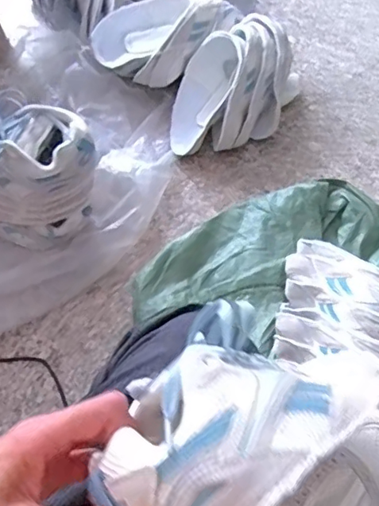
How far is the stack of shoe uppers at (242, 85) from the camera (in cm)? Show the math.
Edges: (243, 17), (243, 145)
Actual size ~ 24.6 cm
Size in the image = 145 - 17 = 128 px
Focal length ~ 530 px
Depth = focal length * actual size / size in the image = 530 * 24.6 / 128 = 101.9 cm
